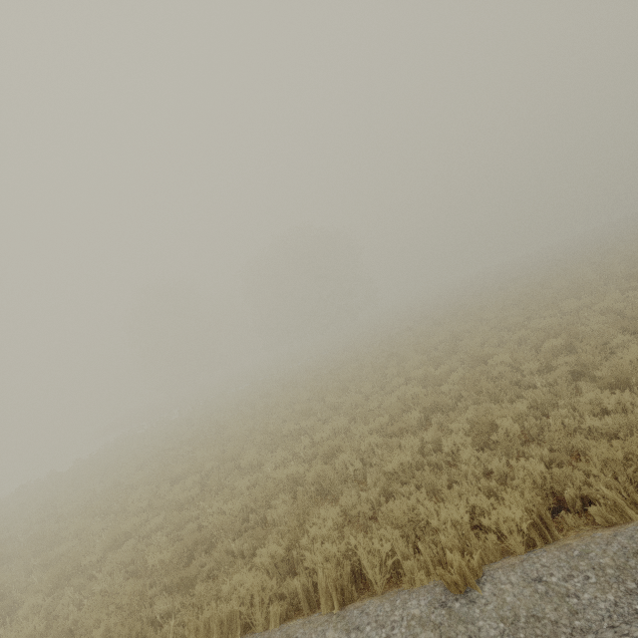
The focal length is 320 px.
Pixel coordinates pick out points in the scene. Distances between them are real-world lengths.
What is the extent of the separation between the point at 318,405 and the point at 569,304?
11188 millimetres

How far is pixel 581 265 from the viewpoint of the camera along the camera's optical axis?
68.4 feet

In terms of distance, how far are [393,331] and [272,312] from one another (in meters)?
31.8

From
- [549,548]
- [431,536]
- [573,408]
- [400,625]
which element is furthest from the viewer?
[573,408]

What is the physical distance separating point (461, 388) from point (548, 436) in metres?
3.29

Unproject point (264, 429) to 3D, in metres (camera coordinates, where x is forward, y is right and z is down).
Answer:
(12.59, -2.14, 4.35)

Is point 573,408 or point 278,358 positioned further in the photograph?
point 278,358

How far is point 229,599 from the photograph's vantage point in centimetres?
494

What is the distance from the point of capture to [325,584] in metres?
4.23

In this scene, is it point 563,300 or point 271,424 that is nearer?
point 271,424

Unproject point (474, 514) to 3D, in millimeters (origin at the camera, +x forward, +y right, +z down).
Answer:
(5148, 2502, 3161)

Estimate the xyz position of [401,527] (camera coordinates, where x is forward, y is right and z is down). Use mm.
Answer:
(4973, 1282, 3256)

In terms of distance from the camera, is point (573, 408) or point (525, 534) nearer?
point (525, 534)

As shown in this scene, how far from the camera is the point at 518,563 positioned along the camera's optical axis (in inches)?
140

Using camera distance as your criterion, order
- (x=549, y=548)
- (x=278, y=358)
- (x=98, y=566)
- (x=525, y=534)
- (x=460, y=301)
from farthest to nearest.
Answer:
(x=278, y=358) → (x=460, y=301) → (x=98, y=566) → (x=525, y=534) → (x=549, y=548)

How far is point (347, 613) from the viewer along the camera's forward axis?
3777 mm

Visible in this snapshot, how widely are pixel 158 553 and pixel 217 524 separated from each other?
120cm

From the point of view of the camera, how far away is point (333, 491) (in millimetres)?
7062

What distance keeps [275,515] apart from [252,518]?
766 mm

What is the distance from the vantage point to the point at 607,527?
3.81 m
